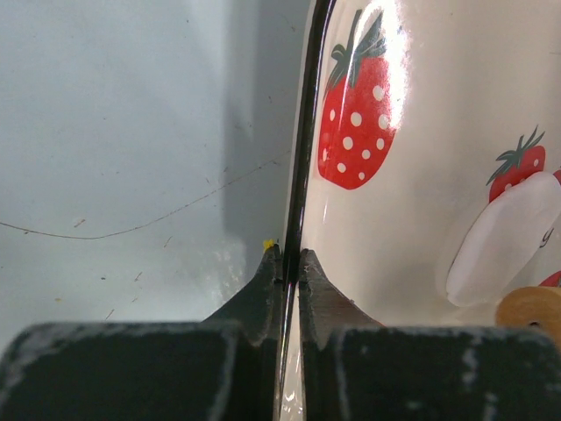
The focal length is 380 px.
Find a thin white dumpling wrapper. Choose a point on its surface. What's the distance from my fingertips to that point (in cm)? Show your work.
Where the fingertips would meet: pixel (294, 259), depth ≈ 14.9 cm
Thin white dumpling wrapper: pixel (510, 227), depth ≈ 23.1 cm
Forward = object depth - fingertip depth = 23.1 - 14.9 = 8.2 cm
Right of the fingertips ≈ 13.2 cm
Down from the fingertips ≈ -0.9 cm
Distance = √(forward² + right² + down²) = √(8.2² + 13.2² + (-0.9)²) = 15.6 cm
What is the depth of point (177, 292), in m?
0.15
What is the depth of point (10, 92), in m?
0.09
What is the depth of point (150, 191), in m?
0.12
